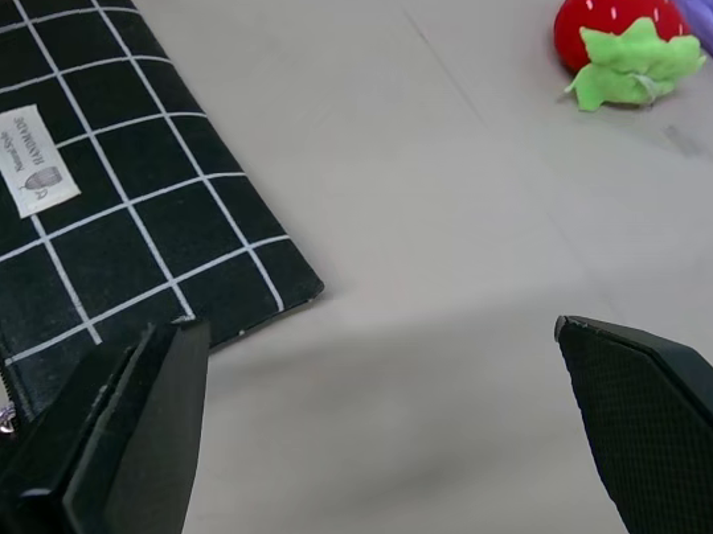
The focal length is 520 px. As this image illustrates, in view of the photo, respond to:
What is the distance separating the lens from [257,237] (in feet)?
0.755

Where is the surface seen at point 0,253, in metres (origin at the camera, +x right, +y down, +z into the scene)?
(-0.138, -0.005, 0.194)

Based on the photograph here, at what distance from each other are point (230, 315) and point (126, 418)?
0.497 feet

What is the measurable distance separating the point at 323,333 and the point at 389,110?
0.151 meters

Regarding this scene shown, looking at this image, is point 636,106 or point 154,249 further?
point 636,106

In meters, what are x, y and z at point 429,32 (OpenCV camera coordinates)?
(0.049, -0.159, 0.359)

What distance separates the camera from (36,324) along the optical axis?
0.187 m

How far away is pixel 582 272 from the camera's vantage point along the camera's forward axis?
11.89 inches

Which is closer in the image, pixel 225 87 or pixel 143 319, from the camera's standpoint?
pixel 143 319

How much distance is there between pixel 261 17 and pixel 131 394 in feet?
1.002

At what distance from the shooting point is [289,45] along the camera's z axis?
31.4cm

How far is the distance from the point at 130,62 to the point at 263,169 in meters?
0.083

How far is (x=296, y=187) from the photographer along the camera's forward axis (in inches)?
10.57

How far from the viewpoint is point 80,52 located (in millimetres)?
246

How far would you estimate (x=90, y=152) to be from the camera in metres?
0.223

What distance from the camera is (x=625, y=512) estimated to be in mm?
83

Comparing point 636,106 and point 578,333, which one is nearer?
point 578,333

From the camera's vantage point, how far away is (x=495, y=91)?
1.147ft

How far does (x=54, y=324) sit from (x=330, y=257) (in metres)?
0.124

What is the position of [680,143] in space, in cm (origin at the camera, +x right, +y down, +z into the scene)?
(22.7, -8.7, 37.9)

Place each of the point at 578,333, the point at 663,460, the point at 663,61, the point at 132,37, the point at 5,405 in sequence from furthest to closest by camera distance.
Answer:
the point at 663,61 → the point at 132,37 → the point at 5,405 → the point at 578,333 → the point at 663,460

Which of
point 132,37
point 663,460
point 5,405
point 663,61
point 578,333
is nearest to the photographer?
point 663,460

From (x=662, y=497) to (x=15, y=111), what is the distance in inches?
10.43
